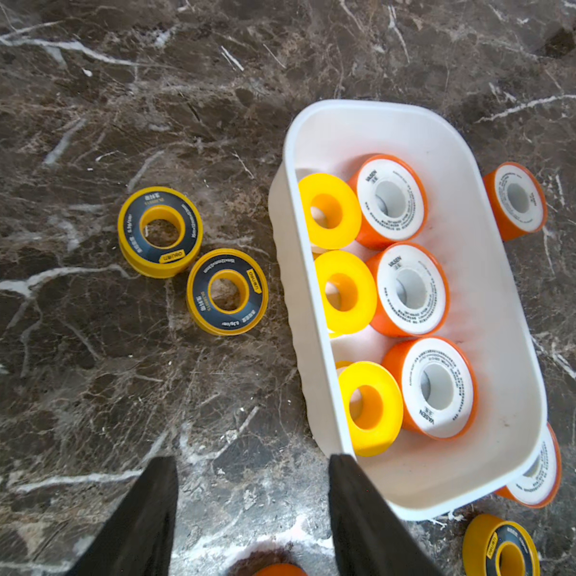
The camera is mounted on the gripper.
How far should you strafe to line up with the plain yellow plastic tape spool @ (326, 195)? Answer: right by 5.8 centimetres
In the wrist-mounted camera's picture, how far above or below the tool's aim does the plain yellow plastic tape spool @ (326, 195) appear? Answer: up by 3.5 centimetres
I need the approach-axis distance from the fingertips to the plain yellow plastic tape spool @ (326, 195). Answer: 18.9 centimetres
Move the jaws to point at the adjacent orange spool @ (515, 190): how far each way? Answer: right by 27.3 centimetres and up by 2.1 centimetres
How far ahead, along the approach direction, is the adjacent orange spool @ (515, 190) from the gripper fingers? Answer: 27.6 centimetres
